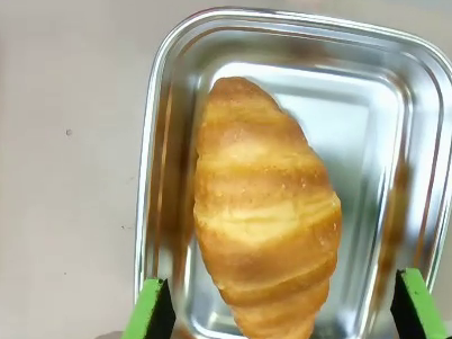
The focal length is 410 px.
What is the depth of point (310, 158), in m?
0.167
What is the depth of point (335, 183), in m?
0.215
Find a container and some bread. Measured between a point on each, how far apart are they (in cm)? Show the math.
Container: at (371, 91), depth ≈ 20.5 cm
Bread: at (267, 204), depth ≈ 15.5 cm
Difference across the image ≈ 7.8 cm
Depth difference = 20.5 − 15.5 = 5.0 cm
Straight-line distance = √(difference across the image² + depth difference²) = √(7.8² + 5.0²) = 9.3 cm
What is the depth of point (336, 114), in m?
0.209
